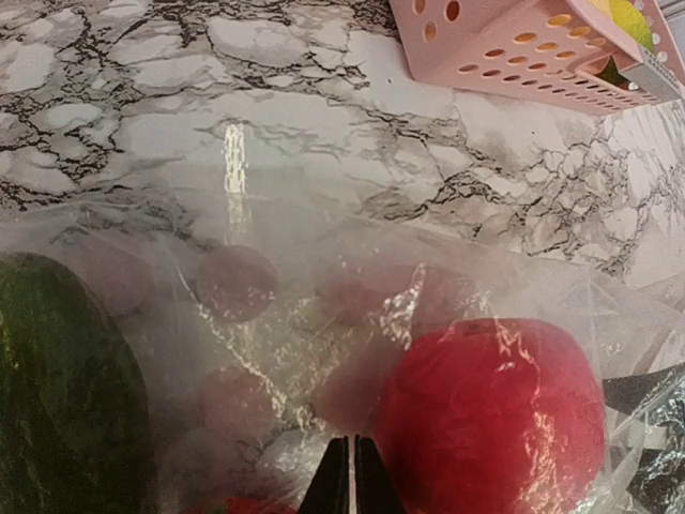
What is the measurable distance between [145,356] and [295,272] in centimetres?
5.8

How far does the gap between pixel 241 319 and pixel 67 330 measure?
5.7 cm

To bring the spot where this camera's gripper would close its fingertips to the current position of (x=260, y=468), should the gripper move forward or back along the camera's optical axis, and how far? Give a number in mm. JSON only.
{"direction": "forward", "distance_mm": 19}

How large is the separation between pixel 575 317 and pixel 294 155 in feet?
0.600

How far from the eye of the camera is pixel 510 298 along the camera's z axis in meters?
0.161

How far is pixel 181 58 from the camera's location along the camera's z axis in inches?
4.18

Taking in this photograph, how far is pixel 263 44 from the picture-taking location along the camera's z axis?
0.119 meters

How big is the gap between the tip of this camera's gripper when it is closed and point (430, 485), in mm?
24

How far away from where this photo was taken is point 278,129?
0.121 metres

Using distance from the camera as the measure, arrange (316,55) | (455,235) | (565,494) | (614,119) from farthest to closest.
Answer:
1. (614,119)
2. (455,235)
3. (316,55)
4. (565,494)

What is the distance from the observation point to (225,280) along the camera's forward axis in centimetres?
11.1

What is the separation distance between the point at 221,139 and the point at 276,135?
0.065 feet

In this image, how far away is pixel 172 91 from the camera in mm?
105

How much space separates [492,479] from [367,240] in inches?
3.56

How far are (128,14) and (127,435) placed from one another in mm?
150

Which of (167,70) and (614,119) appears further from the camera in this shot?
(614,119)

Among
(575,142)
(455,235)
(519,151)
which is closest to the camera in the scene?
(455,235)

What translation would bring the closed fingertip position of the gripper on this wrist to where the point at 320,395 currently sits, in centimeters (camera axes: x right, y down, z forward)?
(-1.1, -0.7, 2.9)

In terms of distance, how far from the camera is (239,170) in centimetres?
11.5

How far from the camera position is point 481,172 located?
6.28 inches

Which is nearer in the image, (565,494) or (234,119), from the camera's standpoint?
(565,494)

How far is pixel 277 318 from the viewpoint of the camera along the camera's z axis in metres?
0.118

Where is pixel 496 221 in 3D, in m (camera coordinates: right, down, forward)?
(0.070, -0.021, 0.162)

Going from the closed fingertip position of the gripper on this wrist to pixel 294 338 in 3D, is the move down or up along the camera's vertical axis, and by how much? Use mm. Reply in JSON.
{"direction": "up", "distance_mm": 28}

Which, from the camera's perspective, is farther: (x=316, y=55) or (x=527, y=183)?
(x=527, y=183)

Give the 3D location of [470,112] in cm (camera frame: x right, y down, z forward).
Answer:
(5.9, -7.4, 16.0)

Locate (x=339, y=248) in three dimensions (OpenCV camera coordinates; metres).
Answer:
(-0.003, -0.006, 0.128)
